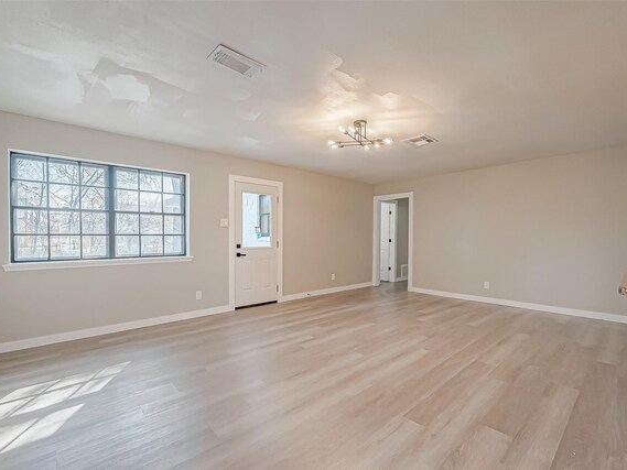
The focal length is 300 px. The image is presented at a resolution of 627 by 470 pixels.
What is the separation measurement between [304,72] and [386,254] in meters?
6.49

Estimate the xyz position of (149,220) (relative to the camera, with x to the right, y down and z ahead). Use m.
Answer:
(-2.28, -0.20, 4.02)

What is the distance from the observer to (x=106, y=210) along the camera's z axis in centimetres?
365

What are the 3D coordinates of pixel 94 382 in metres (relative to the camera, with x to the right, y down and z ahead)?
(-1.83, 1.23, 2.40)

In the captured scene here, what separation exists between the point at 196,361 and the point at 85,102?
2.73m

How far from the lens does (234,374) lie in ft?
8.45

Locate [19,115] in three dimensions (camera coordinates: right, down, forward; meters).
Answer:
(-3.14, -1.28, 3.03)

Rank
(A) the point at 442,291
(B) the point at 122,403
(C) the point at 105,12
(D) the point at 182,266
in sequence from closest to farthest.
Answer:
(C) the point at 105,12 → (B) the point at 122,403 → (D) the point at 182,266 → (A) the point at 442,291

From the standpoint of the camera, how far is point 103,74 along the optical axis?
230 centimetres

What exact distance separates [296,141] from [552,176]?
13.6ft

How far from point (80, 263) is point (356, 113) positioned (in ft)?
11.8

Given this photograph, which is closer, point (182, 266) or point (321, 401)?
point (321, 401)

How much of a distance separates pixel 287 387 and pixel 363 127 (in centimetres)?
280

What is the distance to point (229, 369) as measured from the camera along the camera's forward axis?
268cm

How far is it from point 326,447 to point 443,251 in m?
5.22

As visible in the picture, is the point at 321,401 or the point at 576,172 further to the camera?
the point at 576,172

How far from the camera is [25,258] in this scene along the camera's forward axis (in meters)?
3.15

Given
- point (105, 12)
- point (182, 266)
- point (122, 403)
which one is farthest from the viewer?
point (182, 266)

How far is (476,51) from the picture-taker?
6.90 ft

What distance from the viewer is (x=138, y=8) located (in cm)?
164

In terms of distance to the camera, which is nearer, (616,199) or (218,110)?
(218,110)

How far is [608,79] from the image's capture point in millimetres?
2510

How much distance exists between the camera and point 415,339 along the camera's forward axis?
3.54 metres
